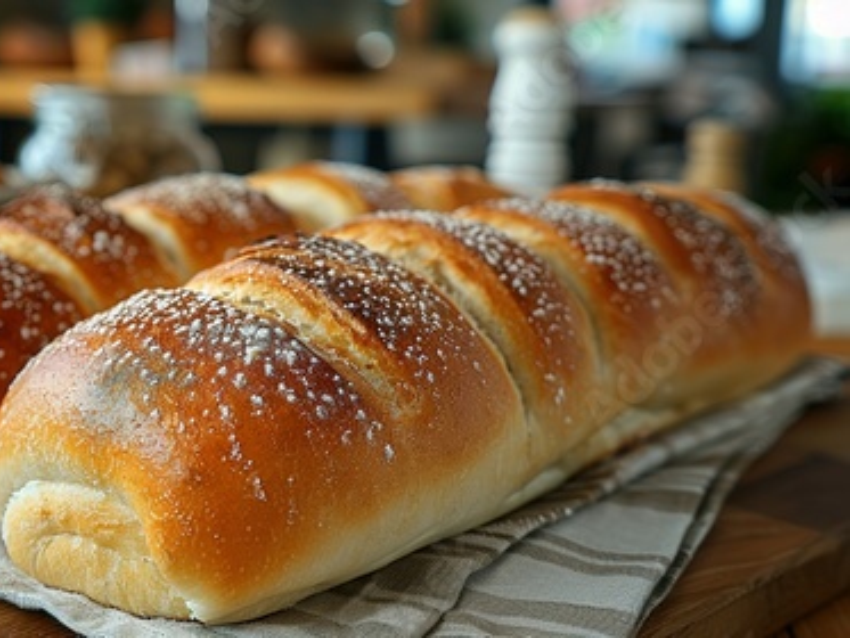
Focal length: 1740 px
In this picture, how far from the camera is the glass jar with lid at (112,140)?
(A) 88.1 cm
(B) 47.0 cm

A

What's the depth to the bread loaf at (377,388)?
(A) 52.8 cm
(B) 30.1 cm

A

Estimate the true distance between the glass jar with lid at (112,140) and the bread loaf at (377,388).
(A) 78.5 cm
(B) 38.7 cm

B

